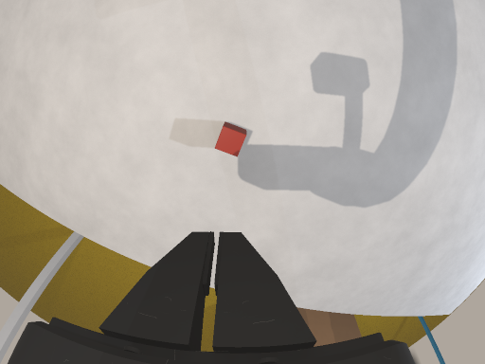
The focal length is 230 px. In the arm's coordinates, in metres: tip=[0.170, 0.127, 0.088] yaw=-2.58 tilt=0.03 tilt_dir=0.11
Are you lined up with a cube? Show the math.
Cube: at (230, 138)
Going straight down, the gripper lands at: (232, 150)
Error right in the picture ≈ -0.001 m
Error up in the picture ≈ 0.011 m
Picture right, in the arm's axes = (cos(yaw), sin(yaw)) = (cos(-2.58), sin(-2.58)) = (-0.846, -0.533)
Picture up, in the arm's axes = (-sin(yaw), cos(yaw)) = (0.533, -0.846)
Move = error right * picture right + error up * picture up = -0.001 * (-0.846, -0.533) + 0.011 * (0.533, -0.846) = (0.007, -0.009) m
Goal = tip + move = (0.170, 0.127) + (0.007, -0.009) = (0.177, 0.118) m
Distance to move = sqrt(0.007^2 + (-0.009)^2) = 0.011 m
Lined up (within 0.02 m)? 0.011 < 0.02, so yes
